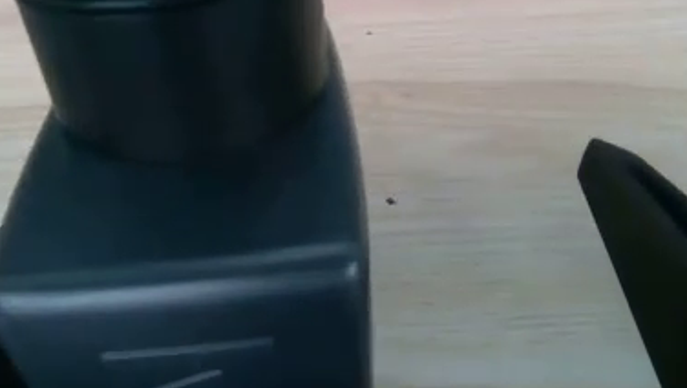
The straight-line distance between the desk at column 494, row 77 and the point at column 505, row 277 is twelve centimetres.
In this image, the depth of the desk at column 494, row 77 is roughly twenty-eight centimetres.
The range from the camera to the point at column 63, row 129 is six centimetres.
In terms of distance to the camera, between the point at column 596, row 94 and the point at column 253, row 132 the larger belongs to the point at column 596, row 94.
Between the point at column 309, row 99 and the point at column 684, row 310, the more distant from the lens is the point at column 684, row 310.
From the look of it, the point at column 505, row 277 is twenty centimetres from the camera.
